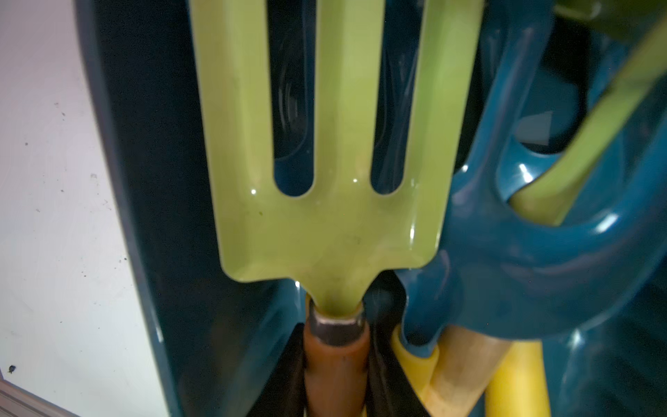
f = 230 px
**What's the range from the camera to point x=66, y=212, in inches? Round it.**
6 inches

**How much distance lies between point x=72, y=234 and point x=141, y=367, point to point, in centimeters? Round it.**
11 centimeters

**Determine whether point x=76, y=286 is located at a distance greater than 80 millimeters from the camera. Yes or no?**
yes

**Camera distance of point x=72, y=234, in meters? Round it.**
0.17 meters

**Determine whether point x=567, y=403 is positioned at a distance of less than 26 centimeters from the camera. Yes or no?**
yes

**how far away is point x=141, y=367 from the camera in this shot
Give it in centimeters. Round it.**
19 centimeters

